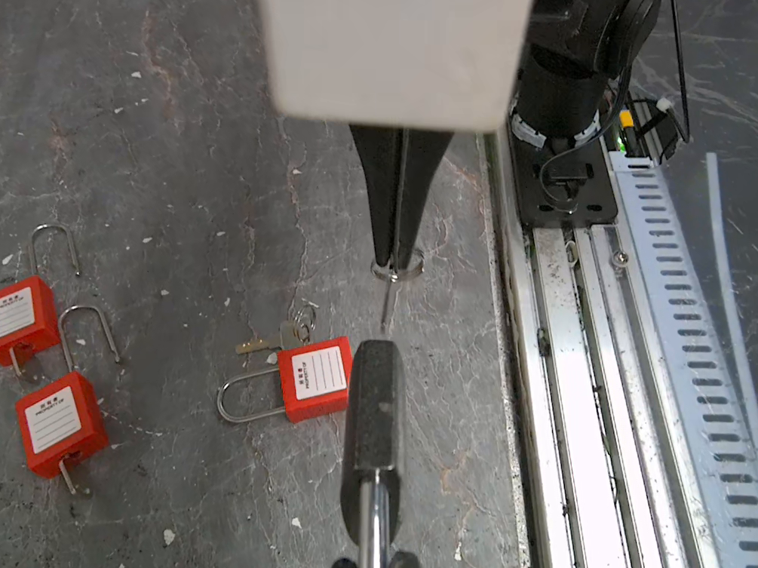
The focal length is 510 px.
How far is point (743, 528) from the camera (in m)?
0.274
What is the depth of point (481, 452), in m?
0.302
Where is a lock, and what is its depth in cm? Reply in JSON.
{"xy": [21, 330], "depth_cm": 33.0}
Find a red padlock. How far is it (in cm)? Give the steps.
Position in the image: (313, 367)
Edges: (278, 355), (294, 421)
Apparent span = sqrt((294 - 278)**2 + (421 - 355)**2) = 68 px
True span ~ 3.9 cm
Distance = focal length * true span / apparent span = 510 * 3.9 / 68 = 29.2 cm
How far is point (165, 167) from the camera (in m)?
0.427
